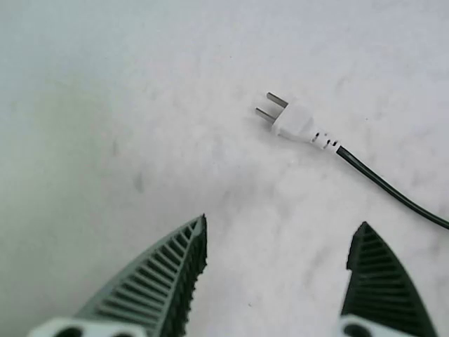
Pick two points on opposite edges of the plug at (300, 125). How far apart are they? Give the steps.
Actual span: about 4.6 cm
Edge pixels: (258, 107), (337, 141)
Span in pixels = sqrt((337 - 258)^2 + (141 - 107)^2) = 86 px
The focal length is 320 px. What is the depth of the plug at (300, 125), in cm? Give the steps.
Distance = focal length * actual span / span in pixels = 320 * 4.6 / 86 = 17.1 cm
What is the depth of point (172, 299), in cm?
8.9
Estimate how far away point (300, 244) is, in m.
0.159
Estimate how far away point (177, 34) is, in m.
0.187
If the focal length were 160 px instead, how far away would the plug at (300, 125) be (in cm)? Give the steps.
Distance = focal length * actual span / span in pixels = 160 * 4.6 / 86 = 8.6 cm
